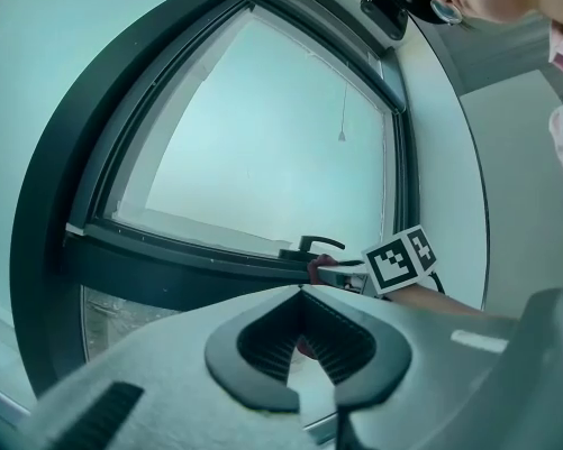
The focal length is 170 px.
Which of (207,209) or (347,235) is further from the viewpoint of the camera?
(347,235)

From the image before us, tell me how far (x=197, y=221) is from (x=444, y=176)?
0.841m

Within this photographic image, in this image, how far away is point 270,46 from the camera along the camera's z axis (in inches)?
14.59

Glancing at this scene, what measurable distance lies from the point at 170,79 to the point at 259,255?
1.275 ft

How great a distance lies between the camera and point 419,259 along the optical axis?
168 mm

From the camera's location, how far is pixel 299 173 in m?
0.422

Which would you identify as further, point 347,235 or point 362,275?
point 347,235

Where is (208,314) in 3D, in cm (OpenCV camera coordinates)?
(-3.6, 4.5, 7.9)

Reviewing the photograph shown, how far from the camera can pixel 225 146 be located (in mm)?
335

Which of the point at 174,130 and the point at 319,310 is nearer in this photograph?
the point at 319,310

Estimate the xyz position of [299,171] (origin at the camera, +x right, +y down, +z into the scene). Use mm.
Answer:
(46, -139, 422)

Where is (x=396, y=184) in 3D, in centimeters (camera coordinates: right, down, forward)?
(45.7, -15.4, 58.2)

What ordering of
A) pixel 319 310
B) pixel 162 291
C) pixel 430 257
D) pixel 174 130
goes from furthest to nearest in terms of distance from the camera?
pixel 174 130 > pixel 162 291 > pixel 430 257 > pixel 319 310

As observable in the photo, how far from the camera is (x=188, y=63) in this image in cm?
24.7

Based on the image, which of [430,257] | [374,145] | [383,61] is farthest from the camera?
[383,61]

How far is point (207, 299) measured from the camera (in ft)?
0.845

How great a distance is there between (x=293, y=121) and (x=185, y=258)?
0.416 meters

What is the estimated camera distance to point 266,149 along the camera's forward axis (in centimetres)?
37.9

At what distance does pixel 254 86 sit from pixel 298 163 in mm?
239

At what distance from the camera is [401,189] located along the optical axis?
56.3cm

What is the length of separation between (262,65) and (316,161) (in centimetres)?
32.7

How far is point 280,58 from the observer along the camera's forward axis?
38.9 cm

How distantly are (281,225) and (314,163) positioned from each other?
19.9cm
